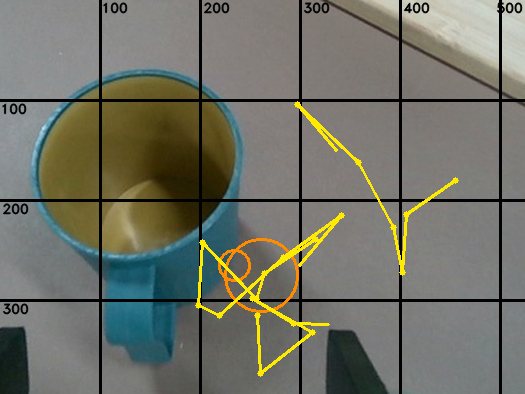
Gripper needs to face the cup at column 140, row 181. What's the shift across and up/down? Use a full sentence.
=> Lining the jaws up with the cup at column 140, row 181 requires a translation of 3.0 centimetres to the left and 3.7 centimetres up.
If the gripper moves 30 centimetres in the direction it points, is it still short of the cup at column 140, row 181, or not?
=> No
